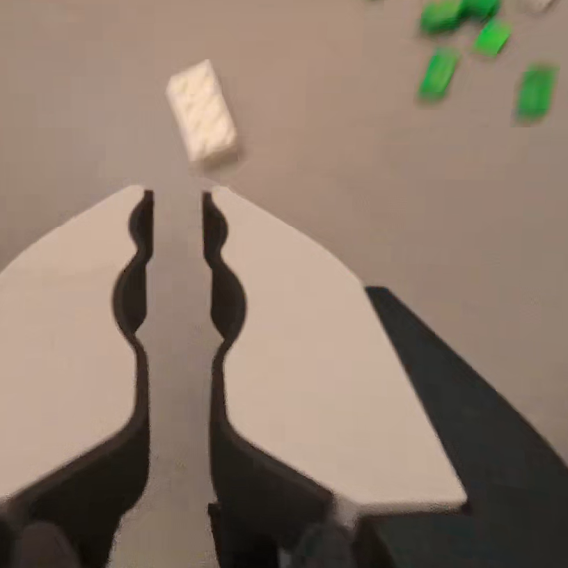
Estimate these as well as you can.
- Where along the depth axis is the surface at (228,8), counting from the camera? Tell me briefly.
- Estimated at 207 mm.
- is the surface at (553,265) further away than 130 mm from cam
- Yes
- The surface at (245,250) is how far from the surface at (553,265)? Answer in a sentence.
- My estimate is 115 mm.
- Please determine how far apart the surface at (228,8) and the surface at (358,508) are. Tell me briefly.
- Just about 194 mm.
- Where along the depth axis is the surface at (383,343), counting from the camera? Answer in a sentence.
- The depth is 90 mm.
- Looking at this photo, what's the depth of the surface at (245,250)? Answer in a sentence.
- It's 105 mm away.
- Determine whether the surface at (358,508) is positioned at a distance of less than 31 mm from the camera.
- No
